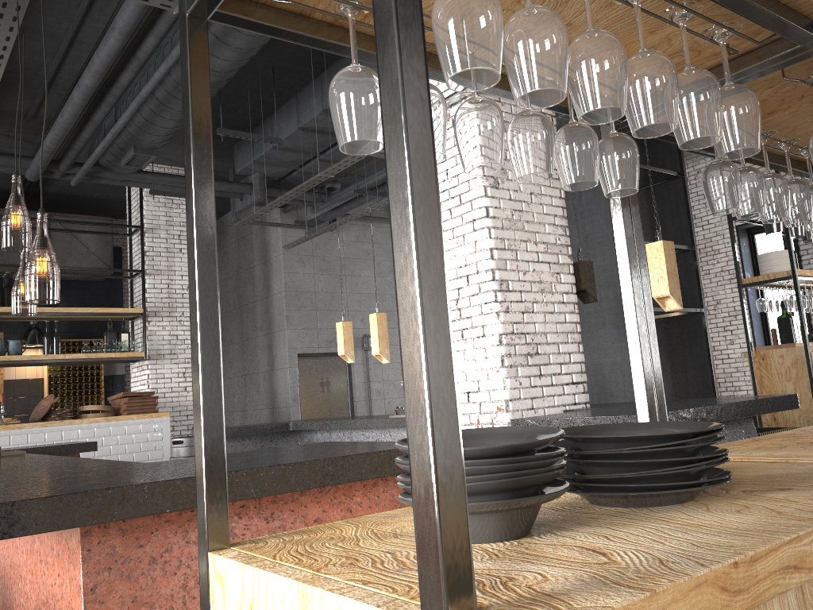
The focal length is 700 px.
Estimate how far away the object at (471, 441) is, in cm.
106.0
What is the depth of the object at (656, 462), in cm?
125.0
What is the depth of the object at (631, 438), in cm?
125.5
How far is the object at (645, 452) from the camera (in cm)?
125.3
